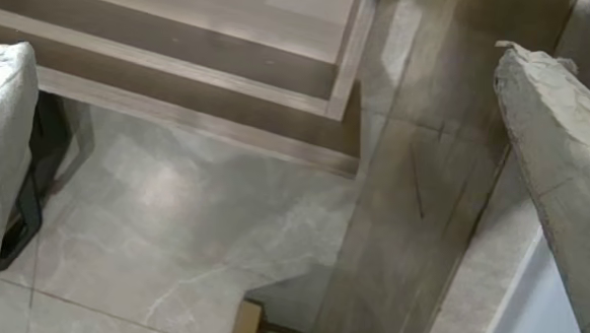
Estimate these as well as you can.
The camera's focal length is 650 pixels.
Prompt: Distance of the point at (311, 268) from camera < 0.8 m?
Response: no

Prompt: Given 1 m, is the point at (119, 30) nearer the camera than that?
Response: yes

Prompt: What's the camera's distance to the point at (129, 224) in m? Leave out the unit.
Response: 1.29

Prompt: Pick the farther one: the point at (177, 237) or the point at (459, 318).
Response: point at (177, 237)

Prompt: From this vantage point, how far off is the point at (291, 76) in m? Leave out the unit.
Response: 0.75

